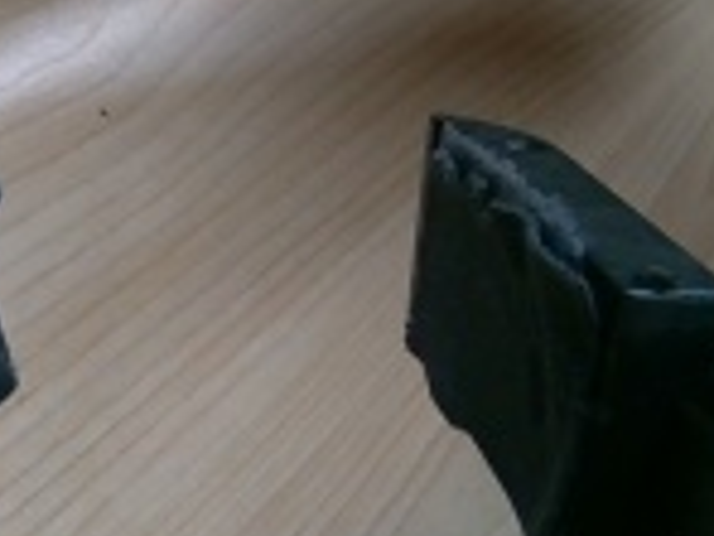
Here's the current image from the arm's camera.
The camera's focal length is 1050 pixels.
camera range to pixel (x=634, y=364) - 8 centimetres.
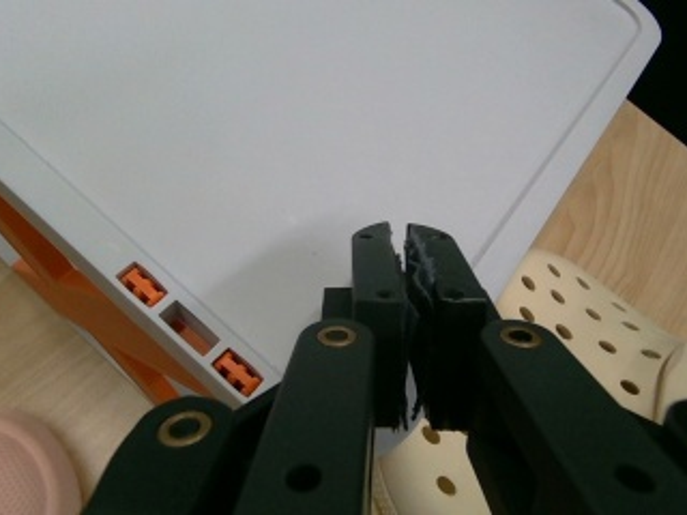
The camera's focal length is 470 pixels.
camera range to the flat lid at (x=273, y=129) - 13 centimetres.
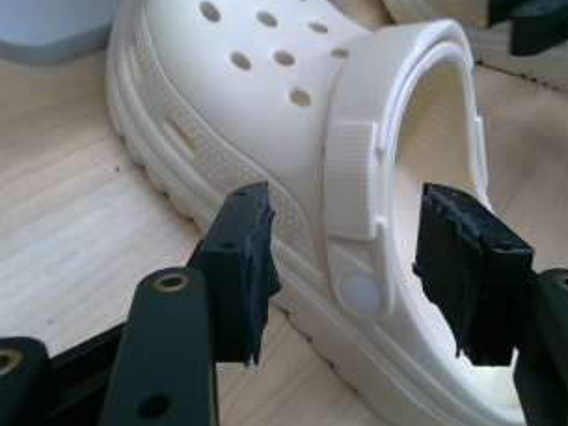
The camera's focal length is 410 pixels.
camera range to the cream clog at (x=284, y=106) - 14 centimetres.
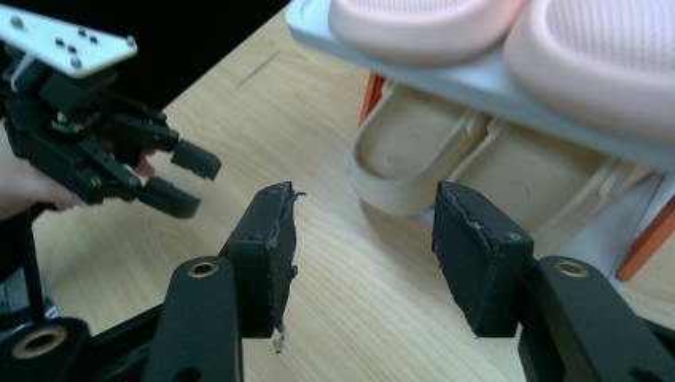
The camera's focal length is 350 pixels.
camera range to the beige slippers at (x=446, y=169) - 26 centimetres.
